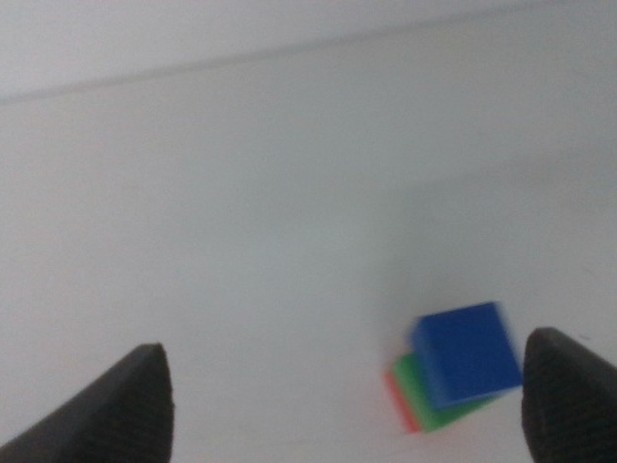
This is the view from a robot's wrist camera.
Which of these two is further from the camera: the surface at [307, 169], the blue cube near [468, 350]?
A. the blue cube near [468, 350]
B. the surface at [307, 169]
B.
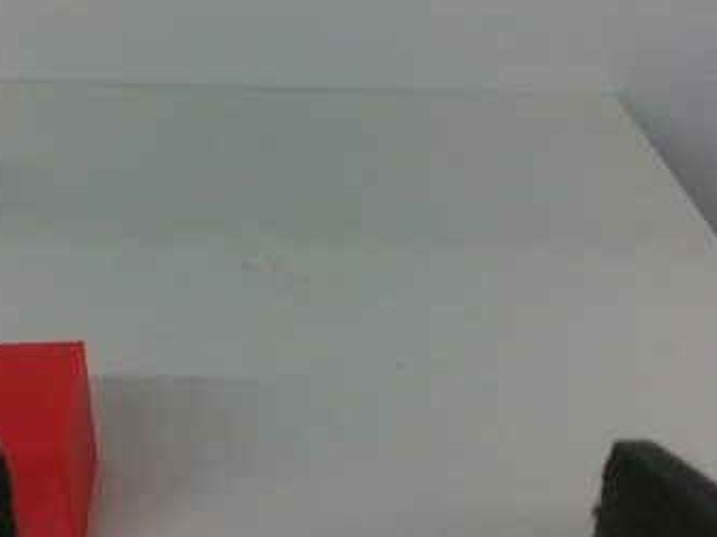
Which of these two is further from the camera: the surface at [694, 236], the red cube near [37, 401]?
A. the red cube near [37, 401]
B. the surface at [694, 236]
B.
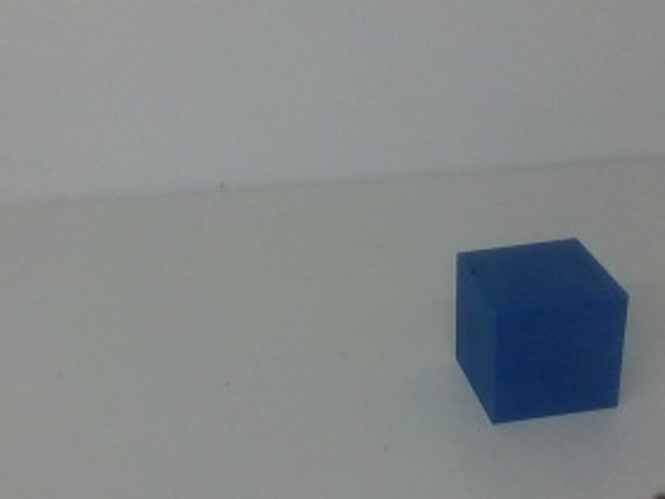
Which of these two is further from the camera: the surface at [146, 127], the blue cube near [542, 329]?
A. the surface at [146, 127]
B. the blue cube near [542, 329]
A.
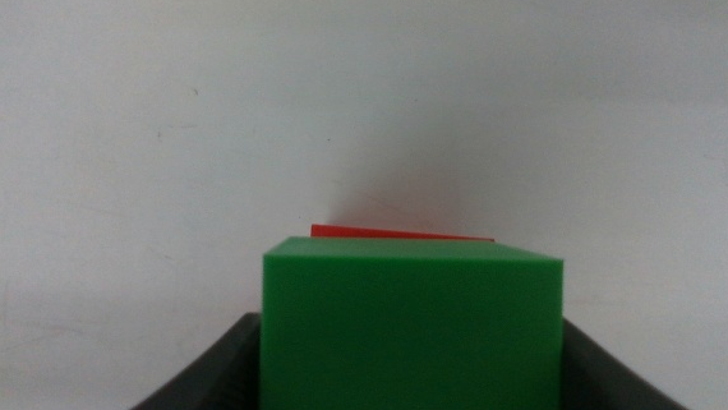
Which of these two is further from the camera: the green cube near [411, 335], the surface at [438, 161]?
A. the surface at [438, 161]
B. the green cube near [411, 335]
A.
